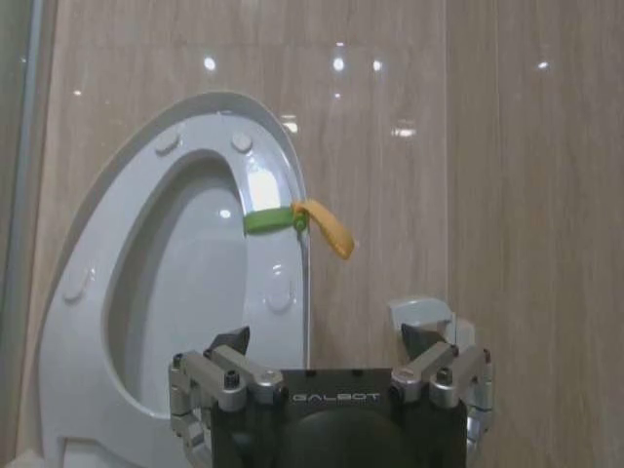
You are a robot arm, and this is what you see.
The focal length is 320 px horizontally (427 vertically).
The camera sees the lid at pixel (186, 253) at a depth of 498 mm.
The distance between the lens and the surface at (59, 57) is 890 mm.
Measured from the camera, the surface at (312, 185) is 800 mm away.
